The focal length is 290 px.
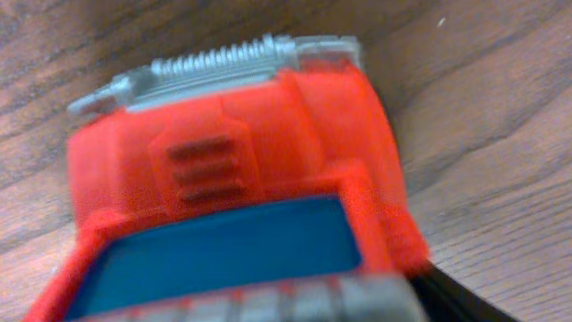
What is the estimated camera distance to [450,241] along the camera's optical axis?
10.0 cm

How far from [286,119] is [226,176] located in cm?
1.7

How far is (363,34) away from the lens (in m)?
0.075

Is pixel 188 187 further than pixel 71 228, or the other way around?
pixel 71 228

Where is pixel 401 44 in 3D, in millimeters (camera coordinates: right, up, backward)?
(31, 31, -76)

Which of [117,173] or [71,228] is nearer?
[117,173]

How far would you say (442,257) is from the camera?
10.3 centimetres

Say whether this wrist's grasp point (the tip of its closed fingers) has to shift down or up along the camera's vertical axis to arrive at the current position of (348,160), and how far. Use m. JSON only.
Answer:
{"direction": "up", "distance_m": 0.035}

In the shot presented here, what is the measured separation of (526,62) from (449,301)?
0.223ft

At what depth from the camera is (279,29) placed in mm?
74

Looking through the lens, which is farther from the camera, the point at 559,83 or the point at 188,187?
the point at 559,83

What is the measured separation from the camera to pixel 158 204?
0.063 metres

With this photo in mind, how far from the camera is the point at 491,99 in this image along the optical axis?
0.083 m

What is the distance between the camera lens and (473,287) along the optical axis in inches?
4.27

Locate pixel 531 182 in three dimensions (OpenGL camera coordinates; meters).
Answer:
(0.080, -0.007, -0.093)

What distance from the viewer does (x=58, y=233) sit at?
9.3cm

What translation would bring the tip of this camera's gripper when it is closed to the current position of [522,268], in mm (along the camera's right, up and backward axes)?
(89, -5, -11)

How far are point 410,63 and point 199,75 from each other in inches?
2.20

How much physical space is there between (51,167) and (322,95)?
81 mm

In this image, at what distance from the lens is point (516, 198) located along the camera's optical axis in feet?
0.312

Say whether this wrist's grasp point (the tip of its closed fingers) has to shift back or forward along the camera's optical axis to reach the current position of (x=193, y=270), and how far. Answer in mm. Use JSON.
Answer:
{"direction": "back", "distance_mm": 38}

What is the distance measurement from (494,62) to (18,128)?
0.133m

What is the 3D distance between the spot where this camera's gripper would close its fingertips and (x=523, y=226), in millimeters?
84

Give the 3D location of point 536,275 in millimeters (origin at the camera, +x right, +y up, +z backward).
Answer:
(95, -43, -108)

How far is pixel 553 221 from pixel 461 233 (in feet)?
0.104
